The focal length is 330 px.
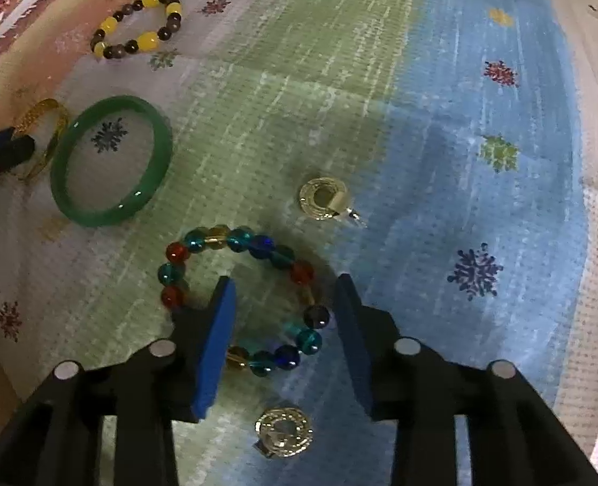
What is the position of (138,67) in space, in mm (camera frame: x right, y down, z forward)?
(-99, -106, 164)

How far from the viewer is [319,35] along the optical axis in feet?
0.524

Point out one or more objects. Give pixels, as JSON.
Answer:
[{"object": "multicoloured glass bead bracelet", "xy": [255, 243]}, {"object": "green bangle", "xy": [164, 150]}]

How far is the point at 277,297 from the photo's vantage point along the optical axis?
0.122 meters

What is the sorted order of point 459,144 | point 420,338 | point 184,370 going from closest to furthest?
point 184,370 → point 420,338 → point 459,144

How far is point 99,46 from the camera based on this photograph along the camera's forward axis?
16.6 cm

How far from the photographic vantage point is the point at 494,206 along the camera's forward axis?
0.124 meters

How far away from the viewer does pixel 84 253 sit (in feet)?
0.430

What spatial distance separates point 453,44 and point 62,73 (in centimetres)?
27.1

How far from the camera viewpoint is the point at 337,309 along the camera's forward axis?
0.368 feet

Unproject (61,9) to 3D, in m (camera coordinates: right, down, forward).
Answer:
(-0.257, -0.243, 0.215)

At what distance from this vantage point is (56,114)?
15.9cm

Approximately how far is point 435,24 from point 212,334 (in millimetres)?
207

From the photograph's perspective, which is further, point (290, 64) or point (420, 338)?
point (290, 64)

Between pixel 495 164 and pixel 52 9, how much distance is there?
0.443 m

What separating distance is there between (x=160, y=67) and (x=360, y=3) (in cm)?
13.4

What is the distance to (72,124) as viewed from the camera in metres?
0.148

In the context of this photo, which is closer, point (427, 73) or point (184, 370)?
point (184, 370)
